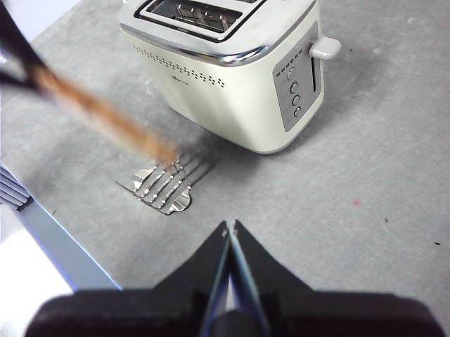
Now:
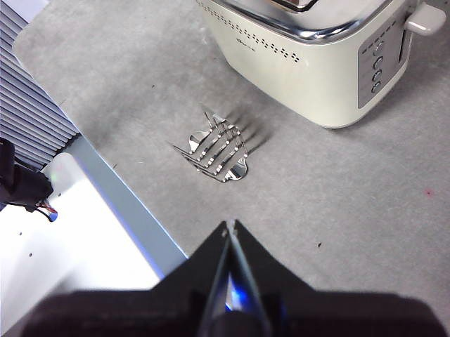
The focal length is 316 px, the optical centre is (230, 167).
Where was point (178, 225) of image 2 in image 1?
[119, 264]
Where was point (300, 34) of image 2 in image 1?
[222, 59]
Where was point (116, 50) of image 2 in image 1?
[63, 104]
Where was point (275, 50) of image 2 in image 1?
[204, 79]
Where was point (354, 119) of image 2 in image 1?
[283, 143]
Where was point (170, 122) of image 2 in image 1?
[114, 164]
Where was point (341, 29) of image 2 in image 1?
[254, 53]
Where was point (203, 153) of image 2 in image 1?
[147, 190]
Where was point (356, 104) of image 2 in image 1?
[282, 127]
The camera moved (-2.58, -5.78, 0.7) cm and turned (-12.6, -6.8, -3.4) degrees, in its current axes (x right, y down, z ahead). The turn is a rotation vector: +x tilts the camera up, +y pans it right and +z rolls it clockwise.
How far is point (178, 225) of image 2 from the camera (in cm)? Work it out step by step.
Match in image 1: (119, 264)
Lens distortion: small
With the camera's turn undone = (119, 264) rotated by (12.6, 6.8, 3.4) degrees = (160, 185)
Shift in y = 185 − 225 = -40 px
Pixels from centre = 185 − 167 = 18 px
Depth = (focal length × move down − pixels from centre × move ahead) / shift = (316 × (-5.78) − 18 × 0.7) / (-40) = (-1826.48 − 12.6) / (-40) = -1839.08 / (-40) = 46.0 cm
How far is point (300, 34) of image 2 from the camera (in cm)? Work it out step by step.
Match in image 1: (222, 59)
Lens distortion: small
With the camera's turn undone = (222, 59) rotated by (12.6, 6.8, 3.4) degrees = (270, -26)
Shift in y = -26 − 34 = -60 px
Pixels from centre = -26 − 167 = -193 px
Depth = (focal length × move down − pixels from centre × move ahead) / shift = (316 × (-5.78) − (-193) × 0.7) / (-60) = (-1826.48 − (-135.1)) / (-60) = -1691.38 / (-60) = 28.2 cm
